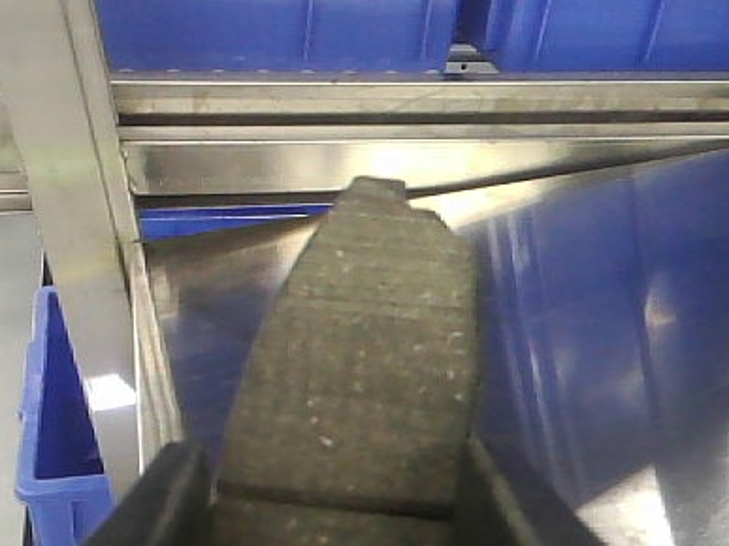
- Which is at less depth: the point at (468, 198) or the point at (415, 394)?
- the point at (415, 394)
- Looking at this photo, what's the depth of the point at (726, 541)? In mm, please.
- about 398 millimetres
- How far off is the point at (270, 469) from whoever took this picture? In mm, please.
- about 121 millimetres
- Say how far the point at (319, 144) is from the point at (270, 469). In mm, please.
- about 546 millimetres
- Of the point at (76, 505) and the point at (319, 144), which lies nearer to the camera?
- the point at (319, 144)
